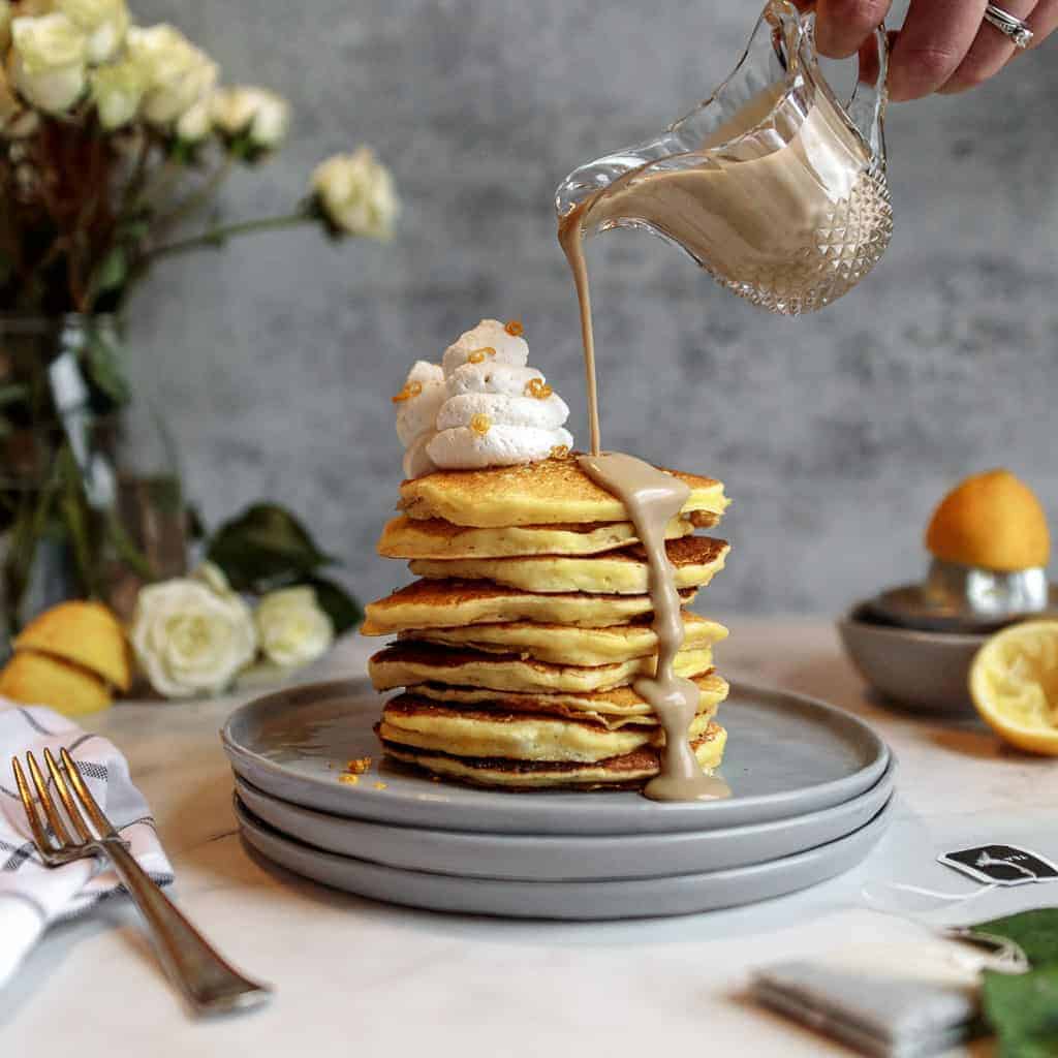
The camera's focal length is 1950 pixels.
Out of the gold-handled fork @ (142, 889) and the gray ceramic plate @ (755, 770), which is closer in?
Answer: gold-handled fork
Report the longest visible dimension of the top pancake @ (519, 536). I need it in inches. Leave out the unit.
Answer: 4.1
How long is the gray ceramic plate @ (755, 770) physically? I need it in inches. Leave out the unit.
Answer: 8.1
Let me know the length of the golden pancake @ (514, 671). I need it in inches. Leave out the unit.
Answer: 4.2
